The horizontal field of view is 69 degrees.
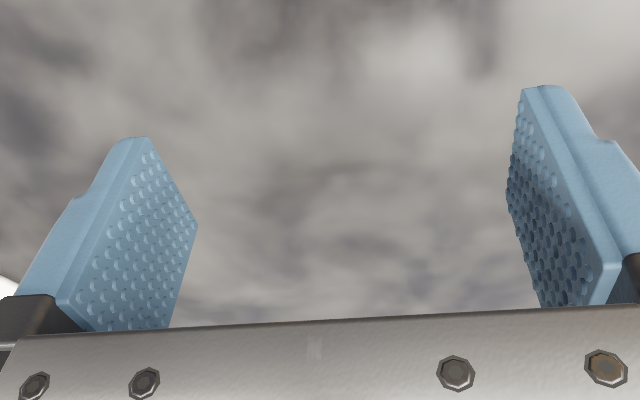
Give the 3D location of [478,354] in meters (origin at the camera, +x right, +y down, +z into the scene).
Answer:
(0.021, 0.020, 0.061)

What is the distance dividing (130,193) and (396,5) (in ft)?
0.29

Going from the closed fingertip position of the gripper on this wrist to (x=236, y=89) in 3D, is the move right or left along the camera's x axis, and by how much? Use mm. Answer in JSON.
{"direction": "left", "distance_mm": 32}

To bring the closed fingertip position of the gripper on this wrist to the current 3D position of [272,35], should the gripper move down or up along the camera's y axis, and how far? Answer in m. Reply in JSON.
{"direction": "up", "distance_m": 0.041}

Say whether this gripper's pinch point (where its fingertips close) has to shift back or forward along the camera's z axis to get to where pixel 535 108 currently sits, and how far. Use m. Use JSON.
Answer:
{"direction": "back", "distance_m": 0.027}

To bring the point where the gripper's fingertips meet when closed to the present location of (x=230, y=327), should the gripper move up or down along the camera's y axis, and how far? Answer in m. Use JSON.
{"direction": "down", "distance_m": 0.029}

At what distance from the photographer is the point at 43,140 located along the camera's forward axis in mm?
178

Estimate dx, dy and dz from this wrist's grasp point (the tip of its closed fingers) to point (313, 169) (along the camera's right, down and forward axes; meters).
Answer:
(-0.007, -0.003, 0.051)

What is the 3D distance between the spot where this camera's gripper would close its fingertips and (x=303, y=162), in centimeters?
5.0

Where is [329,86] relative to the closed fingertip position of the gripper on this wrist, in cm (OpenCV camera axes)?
(-0.1, -2.9, 2.4)

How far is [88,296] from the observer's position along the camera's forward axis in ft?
0.31

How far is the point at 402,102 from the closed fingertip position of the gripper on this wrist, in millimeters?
43

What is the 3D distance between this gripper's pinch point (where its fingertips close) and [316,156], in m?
0.05

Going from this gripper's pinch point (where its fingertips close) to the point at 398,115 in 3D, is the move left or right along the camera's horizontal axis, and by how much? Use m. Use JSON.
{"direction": "right", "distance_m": 0.023}

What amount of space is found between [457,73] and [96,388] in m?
0.13

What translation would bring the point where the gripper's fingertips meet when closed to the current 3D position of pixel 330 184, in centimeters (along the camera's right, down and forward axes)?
(0.0, 0.3, 5.7)

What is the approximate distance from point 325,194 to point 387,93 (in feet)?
0.17

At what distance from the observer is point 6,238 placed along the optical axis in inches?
8.79

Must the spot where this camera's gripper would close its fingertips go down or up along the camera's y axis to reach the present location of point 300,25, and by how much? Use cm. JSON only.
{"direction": "up", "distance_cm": 4.3}

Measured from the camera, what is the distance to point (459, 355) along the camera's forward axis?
0.06m
